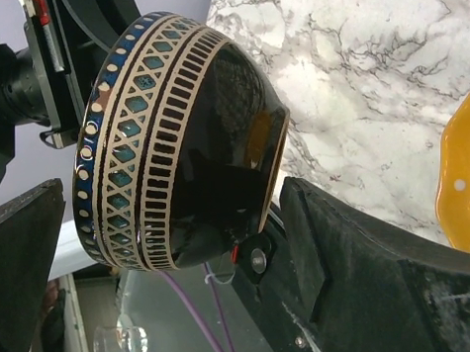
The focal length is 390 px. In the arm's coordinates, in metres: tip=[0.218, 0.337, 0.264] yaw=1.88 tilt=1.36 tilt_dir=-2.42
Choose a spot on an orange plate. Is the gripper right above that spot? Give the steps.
Orange plate: pixel (469, 205)
Going straight down, the gripper lands at: (468, 198)
Error right in the image ≈ 0.000 m
Error up in the image ≈ -0.004 m
Image right, in the arm's axes = (cos(yaw), sin(yaw)) = (cos(1.88), sin(1.88)) = (-0.304, 0.953)
Image up, in the arm's axes = (-sin(yaw), cos(yaw)) = (-0.953, -0.304)
Move = error right × image right + error up × image up = 0.000 × (-0.304, 0.953) + (-0.004) × (-0.953, -0.304) = (0.004, 0.001) m
Target = tip + move = (0.218, 0.337) + (0.004, 0.001) = (0.222, 0.338) m
Distance to move = √(0.004² + 0.001²) = 0.004 m
Lined up (within 0.02 m)? 0.004 < 0.02, so yes
